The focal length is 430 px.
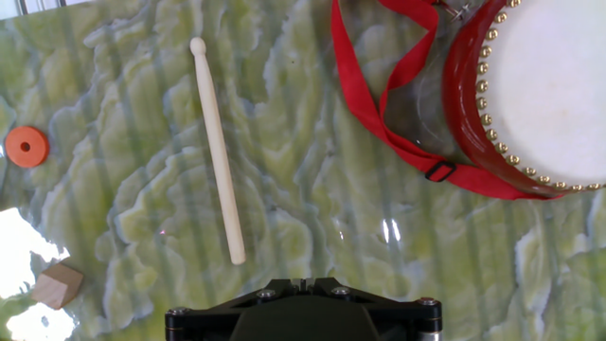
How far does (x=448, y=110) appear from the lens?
0.384 metres

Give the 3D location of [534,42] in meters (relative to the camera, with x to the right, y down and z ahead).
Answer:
(0.165, -0.097, 0.310)

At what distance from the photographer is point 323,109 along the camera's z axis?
431 mm

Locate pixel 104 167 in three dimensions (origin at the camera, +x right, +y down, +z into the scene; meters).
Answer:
(-0.208, -0.010, 0.441)

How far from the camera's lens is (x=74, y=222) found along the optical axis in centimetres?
44.9

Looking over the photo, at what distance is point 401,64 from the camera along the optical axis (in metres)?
0.404

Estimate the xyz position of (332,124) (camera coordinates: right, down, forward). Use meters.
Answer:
(0.026, -0.053, 0.433)

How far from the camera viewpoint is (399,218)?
44.5cm

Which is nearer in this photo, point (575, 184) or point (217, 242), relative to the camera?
point (575, 184)

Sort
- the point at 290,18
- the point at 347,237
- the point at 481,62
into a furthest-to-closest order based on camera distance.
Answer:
1. the point at 347,237
2. the point at 290,18
3. the point at 481,62

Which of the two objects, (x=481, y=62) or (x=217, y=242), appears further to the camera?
(x=217, y=242)

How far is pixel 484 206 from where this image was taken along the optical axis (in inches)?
17.39

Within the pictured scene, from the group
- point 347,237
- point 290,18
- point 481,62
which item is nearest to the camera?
point 481,62

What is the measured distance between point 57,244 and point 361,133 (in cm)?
33.9

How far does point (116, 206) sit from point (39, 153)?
92 mm

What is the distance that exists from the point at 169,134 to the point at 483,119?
0.295 meters

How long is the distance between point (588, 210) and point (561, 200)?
3.1cm

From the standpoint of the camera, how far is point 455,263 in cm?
45.0

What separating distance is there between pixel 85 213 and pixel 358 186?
285 mm

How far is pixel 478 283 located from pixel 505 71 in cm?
23.7

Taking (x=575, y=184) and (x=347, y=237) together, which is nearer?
(x=575, y=184)

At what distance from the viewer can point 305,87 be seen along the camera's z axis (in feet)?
1.404

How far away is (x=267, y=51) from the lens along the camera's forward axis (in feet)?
1.391
